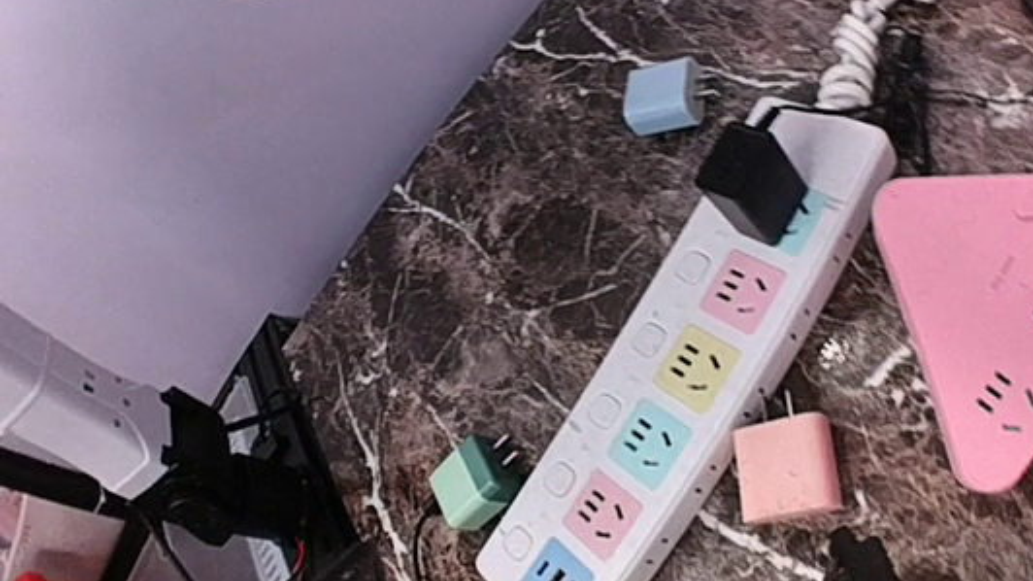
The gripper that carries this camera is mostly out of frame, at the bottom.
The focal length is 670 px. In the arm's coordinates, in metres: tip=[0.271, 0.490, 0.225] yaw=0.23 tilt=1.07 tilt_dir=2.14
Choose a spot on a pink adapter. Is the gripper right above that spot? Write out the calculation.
Pink adapter: pixel (1016, 271)
Going straight down, the gripper lands at: (858, 571)
Gap right in the image ≈ 0.090 m
Gap up in the image ≈ 0.104 m
Image right, in the arm's axes = (cos(yaw), sin(yaw)) = (cos(0.23), sin(0.23)) = (0.974, 0.228)
Image up, in the arm's axes = (-sin(yaw), cos(yaw)) = (-0.228, 0.974)
Move = gap right · image right + gap up · image up = 0.090 · (0.974, 0.228) + 0.104 · (-0.228, 0.974) = (0.064, 0.122) m
Target = tip + move = (0.271, 0.490) + (0.064, 0.122) = (0.335, 0.612) m
Distance to move = √(0.064² + 0.122²) = 0.138 m
Lined up (within 0.02 m)? 0.138 ≥ 0.02, so no
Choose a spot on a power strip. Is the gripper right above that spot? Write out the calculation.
Power strip: pixel (723, 319)
Going straight down, the gripper lands at: (858, 571)
Gap right in the image ≈ -0.044 m
Gap up in the image ≈ 0.121 m
Image right, in the arm's axes = (cos(yaw), sin(yaw)) = (cos(0.23), sin(0.23)) = (0.974, 0.228)
Image up, in the arm's axes = (-sin(yaw), cos(yaw)) = (-0.228, 0.974)
Move = gap right · image right + gap up · image up = -0.044 · (0.974, 0.228) + 0.121 · (-0.228, 0.974) = (-0.070, 0.108) m
Target = tip + move = (0.271, 0.490) + (-0.070, 0.108) = (0.201, 0.598) m
Distance to move = √((-0.070)² + 0.108²) = 0.129 m
Lined up (within 0.02 m)? 0.129 ≥ 0.02, so no
